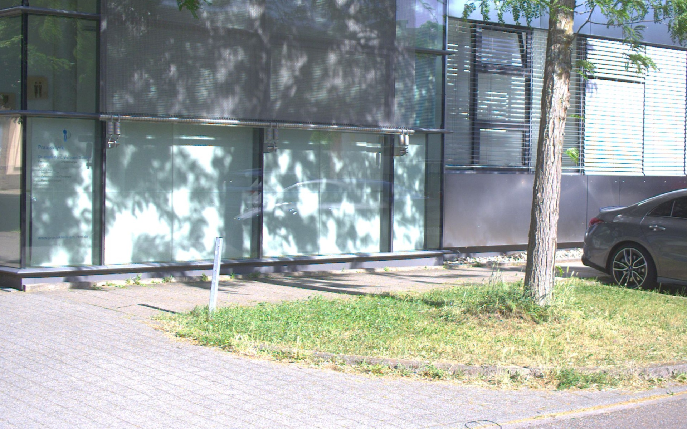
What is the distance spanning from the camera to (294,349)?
32.9 feet

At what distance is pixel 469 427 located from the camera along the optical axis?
805 centimetres

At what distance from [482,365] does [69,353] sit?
10.7 feet

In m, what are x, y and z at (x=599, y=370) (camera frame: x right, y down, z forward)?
(2.06, 1.27, 9.76)

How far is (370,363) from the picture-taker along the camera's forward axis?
9.63m

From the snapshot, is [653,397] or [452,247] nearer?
[653,397]

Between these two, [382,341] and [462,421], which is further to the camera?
[382,341]

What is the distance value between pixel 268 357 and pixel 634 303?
535 centimetres

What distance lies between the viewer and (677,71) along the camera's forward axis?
69.8ft

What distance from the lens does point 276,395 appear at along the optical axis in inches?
340

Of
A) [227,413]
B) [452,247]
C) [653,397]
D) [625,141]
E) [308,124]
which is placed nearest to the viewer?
[227,413]

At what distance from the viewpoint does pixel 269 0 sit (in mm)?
14662

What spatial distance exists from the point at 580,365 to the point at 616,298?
424 cm

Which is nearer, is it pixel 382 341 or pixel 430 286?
pixel 382 341

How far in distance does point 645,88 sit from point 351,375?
12.7 meters

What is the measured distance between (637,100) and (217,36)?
9.05m

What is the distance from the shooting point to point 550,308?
38.3 ft

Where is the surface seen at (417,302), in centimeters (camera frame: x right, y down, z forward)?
(79, 95, 1276)

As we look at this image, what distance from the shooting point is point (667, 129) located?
21161 mm

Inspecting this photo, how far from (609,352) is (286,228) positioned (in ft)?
19.3

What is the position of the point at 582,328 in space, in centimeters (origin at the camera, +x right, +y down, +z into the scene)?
(224, 109, 1135)

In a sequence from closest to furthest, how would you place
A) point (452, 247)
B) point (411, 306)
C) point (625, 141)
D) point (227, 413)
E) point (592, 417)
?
1. point (227, 413)
2. point (592, 417)
3. point (411, 306)
4. point (452, 247)
5. point (625, 141)

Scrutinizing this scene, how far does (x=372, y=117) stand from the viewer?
15.8 meters
